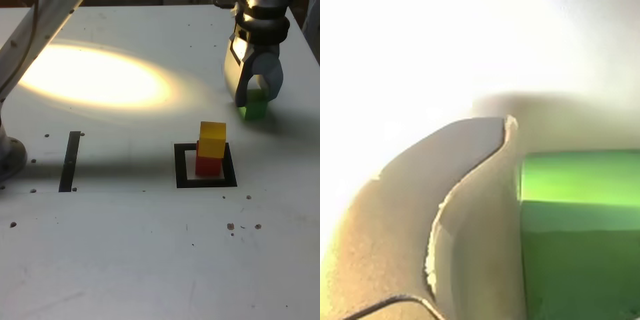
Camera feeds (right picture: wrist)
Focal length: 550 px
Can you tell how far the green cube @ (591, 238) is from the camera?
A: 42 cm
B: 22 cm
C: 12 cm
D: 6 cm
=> C
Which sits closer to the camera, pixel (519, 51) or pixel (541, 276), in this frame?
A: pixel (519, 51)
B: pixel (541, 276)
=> B
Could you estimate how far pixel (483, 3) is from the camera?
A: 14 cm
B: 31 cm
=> A
